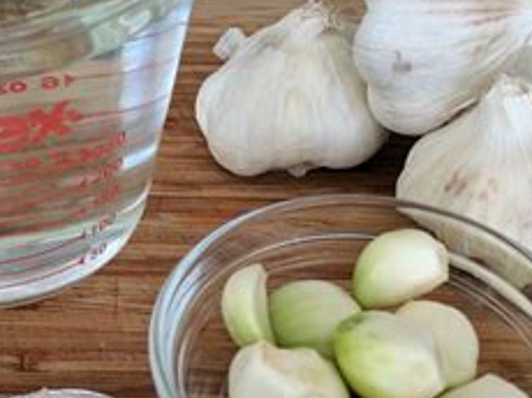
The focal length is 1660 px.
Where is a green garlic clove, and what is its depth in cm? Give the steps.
Position in the image: (281, 382)
Edges: (230, 385), (345, 385)
Size in pixels = 345 - 230 = 115 px
True size ~ 2.8 cm
Depth = focal length * true size / size in pixels = 1660 * 2.8 / 115 = 40.4 cm
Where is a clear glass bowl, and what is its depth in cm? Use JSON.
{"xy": [510, 350], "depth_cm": 43.4}
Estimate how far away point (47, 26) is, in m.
0.393
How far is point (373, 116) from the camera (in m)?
0.488
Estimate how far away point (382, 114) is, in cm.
48.2
